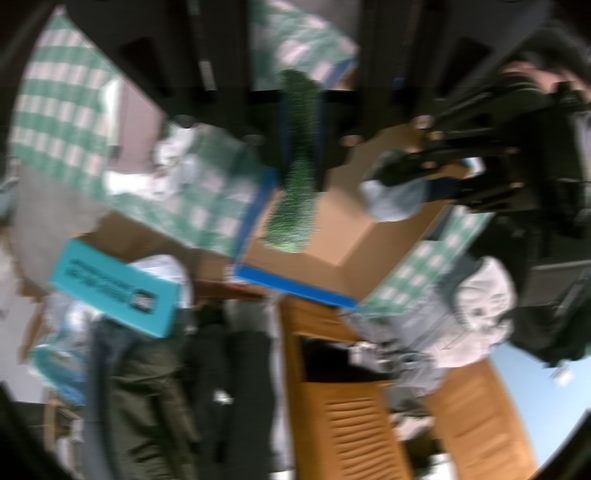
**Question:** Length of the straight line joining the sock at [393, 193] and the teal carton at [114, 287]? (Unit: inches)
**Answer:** 21.8 inches

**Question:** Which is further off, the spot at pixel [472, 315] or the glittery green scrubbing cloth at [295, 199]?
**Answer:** the spot at pixel [472, 315]

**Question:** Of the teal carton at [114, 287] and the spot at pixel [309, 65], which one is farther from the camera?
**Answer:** the teal carton at [114, 287]

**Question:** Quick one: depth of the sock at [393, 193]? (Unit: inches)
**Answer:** 6.4 inches

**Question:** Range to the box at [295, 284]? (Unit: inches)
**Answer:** 13.3 inches

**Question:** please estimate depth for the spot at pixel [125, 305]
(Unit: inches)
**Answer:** 14.5 inches

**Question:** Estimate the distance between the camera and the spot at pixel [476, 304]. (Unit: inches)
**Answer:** 17.5 inches

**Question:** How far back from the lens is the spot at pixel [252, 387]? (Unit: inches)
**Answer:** 18.2 inches

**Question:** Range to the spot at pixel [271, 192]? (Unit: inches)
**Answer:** 9.6 inches

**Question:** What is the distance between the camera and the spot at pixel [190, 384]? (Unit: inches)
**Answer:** 17.4 inches

